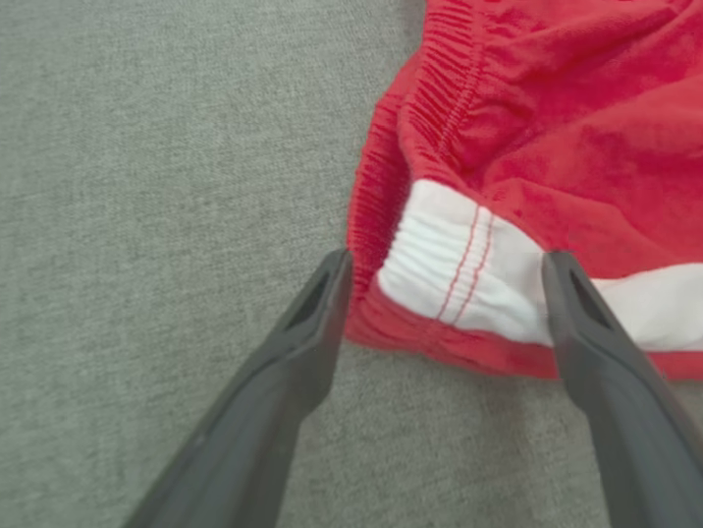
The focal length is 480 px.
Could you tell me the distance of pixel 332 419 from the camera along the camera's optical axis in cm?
11.5

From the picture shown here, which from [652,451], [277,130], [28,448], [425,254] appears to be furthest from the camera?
[277,130]

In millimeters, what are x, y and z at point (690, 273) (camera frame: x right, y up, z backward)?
(83, -3, -107)

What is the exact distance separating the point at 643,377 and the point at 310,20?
0.16 meters

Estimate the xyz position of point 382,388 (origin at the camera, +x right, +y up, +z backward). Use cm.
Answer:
(0.8, -2.9, -11.7)

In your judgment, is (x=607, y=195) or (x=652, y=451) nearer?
(x=652, y=451)

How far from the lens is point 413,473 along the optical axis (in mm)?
110

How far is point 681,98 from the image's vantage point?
0.440 feet

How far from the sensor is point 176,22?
0.573ft

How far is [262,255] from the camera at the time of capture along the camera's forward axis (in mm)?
131

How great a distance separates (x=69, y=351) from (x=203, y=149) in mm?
61

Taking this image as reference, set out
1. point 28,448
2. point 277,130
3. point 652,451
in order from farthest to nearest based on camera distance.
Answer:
point 277,130 → point 28,448 → point 652,451

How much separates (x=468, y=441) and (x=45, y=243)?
117 mm

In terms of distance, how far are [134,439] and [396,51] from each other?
13.5 centimetres

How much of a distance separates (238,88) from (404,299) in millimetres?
98

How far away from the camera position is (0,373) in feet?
0.41

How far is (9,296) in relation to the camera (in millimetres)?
131

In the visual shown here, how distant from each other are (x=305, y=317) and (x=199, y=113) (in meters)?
0.09

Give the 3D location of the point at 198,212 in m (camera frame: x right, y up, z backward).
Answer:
(-0.040, 0.014, -0.138)

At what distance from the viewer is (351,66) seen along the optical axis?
0.524ft

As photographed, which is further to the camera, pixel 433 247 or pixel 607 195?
pixel 607 195

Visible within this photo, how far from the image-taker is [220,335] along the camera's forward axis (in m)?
0.12

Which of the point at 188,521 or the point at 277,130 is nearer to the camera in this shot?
the point at 188,521
